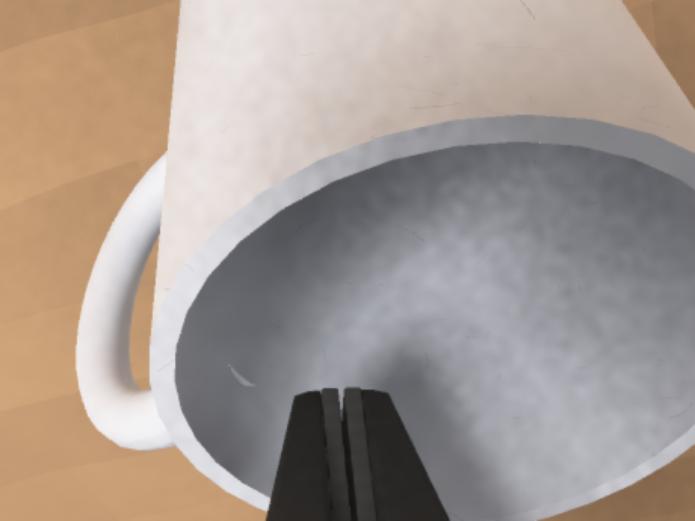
> Given 8 cm, is the mug seen at (x=440, y=260) nearer the camera than that?
[a] No
[b] Yes
a
> What's the distance from my viewpoint to the spot at pixel (x=40, y=151)?
[a] 51.2 cm
[b] 21.5 cm
[c] 33.2 cm
b
> Distance between the spot at pixel (x=535, y=184) and the mug seen at (x=440, y=260) please
[a] 3.8 cm
[b] 2.2 cm
b
> The spot at pixel (x=535, y=184) vs the spot at pixel (x=194, y=281), which is nearer the lens?
[a] the spot at pixel (x=194, y=281)
[b] the spot at pixel (x=535, y=184)
a
> Say the depth of the spot at pixel (x=410, y=225).
[a] 11.7 cm
[b] 18.3 cm
[c] 7.5 cm
b
> How far does the camera sit from the spot at pixel (x=321, y=29)?
[a] 10.3 cm
[b] 17.0 cm
a
> need distance the spot at pixel (x=410, y=225) to the spot at pixel (x=40, y=151)
[a] 4.5 cm
[b] 2.1 cm
[c] 1.0 cm
[d] 9.6 cm
d
